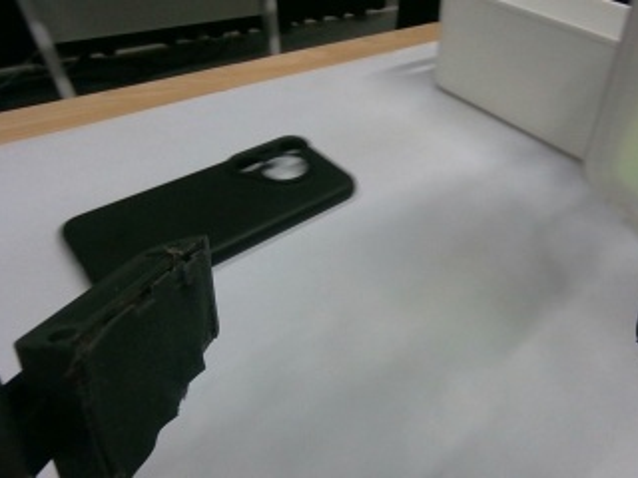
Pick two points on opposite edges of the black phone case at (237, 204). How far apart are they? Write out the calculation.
Actual span: about 15.9 cm
Opposite edges: (81, 265), (336, 166)
Span in pixels = sqrt((336 - 81)^2 + (265 - 166)^2) = 274 px
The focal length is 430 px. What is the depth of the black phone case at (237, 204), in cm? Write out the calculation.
Distance = focal length * actual span / span in pixels = 430 * 15.9 / 274 = 25.0 cm
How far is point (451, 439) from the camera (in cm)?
18.2
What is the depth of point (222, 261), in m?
0.242
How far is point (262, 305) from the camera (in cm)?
22.2
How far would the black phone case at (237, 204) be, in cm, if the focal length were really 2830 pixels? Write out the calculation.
Distance = focal length * actual span / span in pixels = 2830 * 15.9 / 274 = 164.2 cm
